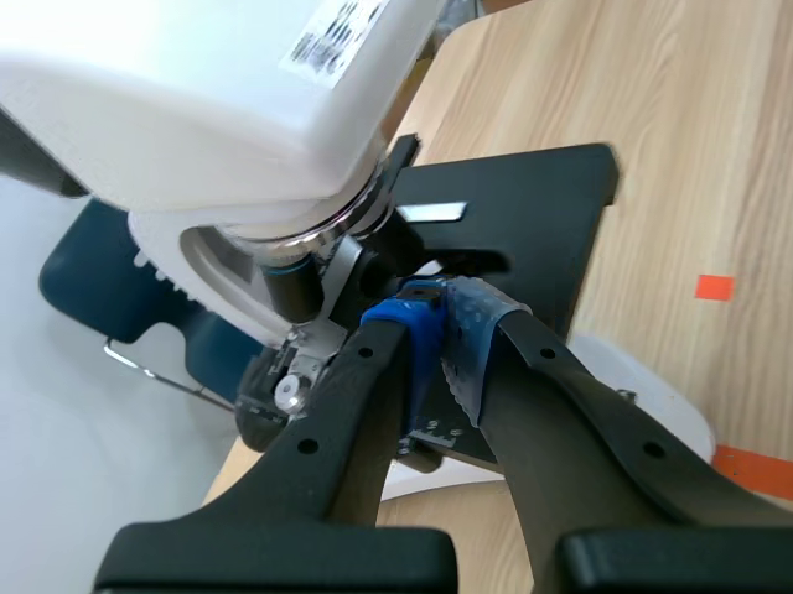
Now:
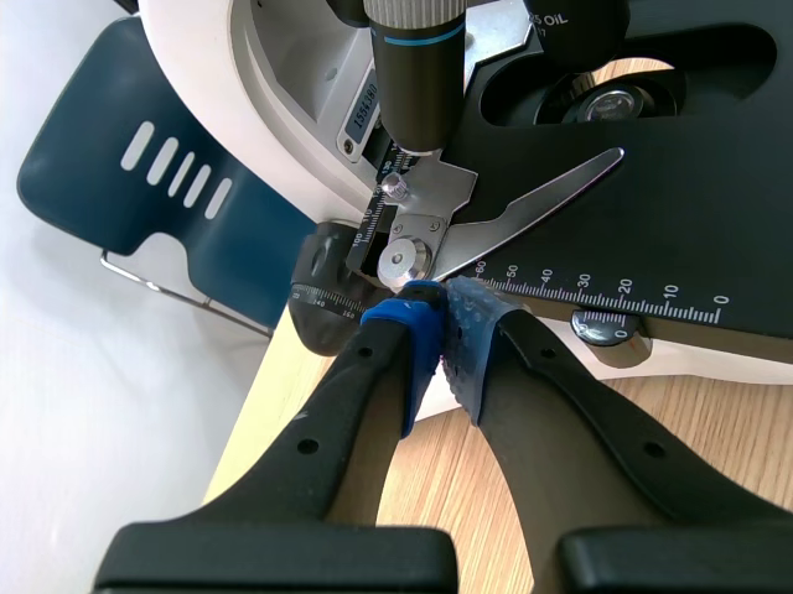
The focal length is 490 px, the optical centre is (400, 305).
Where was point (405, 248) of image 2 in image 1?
[293, 381]
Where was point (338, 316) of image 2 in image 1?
[269, 421]
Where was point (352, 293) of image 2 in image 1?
hidden
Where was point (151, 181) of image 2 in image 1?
[159, 277]
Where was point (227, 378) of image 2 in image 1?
[211, 465]
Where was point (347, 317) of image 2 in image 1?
[275, 422]
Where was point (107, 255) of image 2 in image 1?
[110, 343]
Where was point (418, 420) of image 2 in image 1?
hidden
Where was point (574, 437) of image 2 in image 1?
on the gripper
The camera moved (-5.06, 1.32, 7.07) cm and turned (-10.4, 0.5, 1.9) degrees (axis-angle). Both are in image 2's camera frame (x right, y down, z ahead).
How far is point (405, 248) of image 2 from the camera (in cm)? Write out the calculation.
Match in image 1: (293, 381)
Lens distortion: small
Without the rotation = (293, 381) rotated by (10.4, -0.5, -1.9) degrees = (291, 295)
Shift in x = 291 - 405 = -114 px
Pixels from centre = 291 - 400 = -109 px
Depth = (focal length × move right - pixels from centre × move ahead) / shift = (490 × (-5.06) - (-109) × 7.07) / (-114) = (-2479.4 - (-770.63)) / (-114) = -1708.77 / (-114) = 15.0 cm
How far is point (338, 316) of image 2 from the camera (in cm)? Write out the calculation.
Match in image 1: (269, 421)
Lens distortion: small
Without the rotation = (269, 421) rotated by (10.4, -0.5, -1.9) degrees = (270, 334)
Shift in x = 270 - 338 = -68 px
Pixels from centre = 270 - 400 = -130 px
Depth = (focal length × move right - pixels from centre × move ahead) / shift = (490 × (-5.06) - (-130) × 7.07) / (-68) = (-2479.4 - (-919.1)) / (-68) = -1560.3 / (-68) = 22.9 cm
